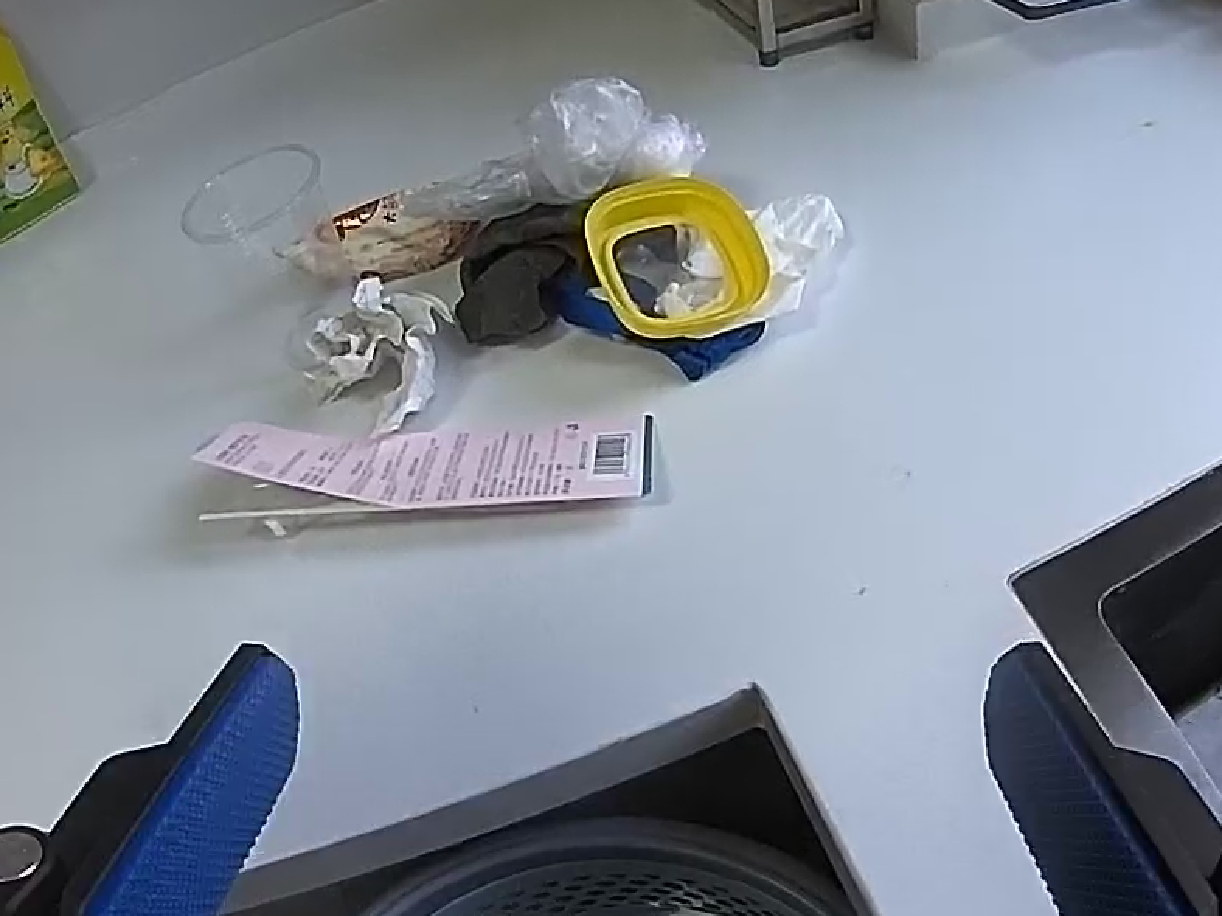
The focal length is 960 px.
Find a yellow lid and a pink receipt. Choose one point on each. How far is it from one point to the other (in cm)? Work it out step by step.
Yellow lid: at (676, 208), depth ≈ 40.1 cm
Pink receipt: at (572, 461), depth ≈ 37.2 cm
Difference across the image ≈ 11.5 cm
Depth difference = 40.1 − 37.2 = 2.9 cm
Straight-line distance = √(difference across the image² + depth difference²) = √(11.5² + 2.9²) = 11.9 cm
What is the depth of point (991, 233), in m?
0.430
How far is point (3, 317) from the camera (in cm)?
54.8
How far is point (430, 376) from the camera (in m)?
0.414
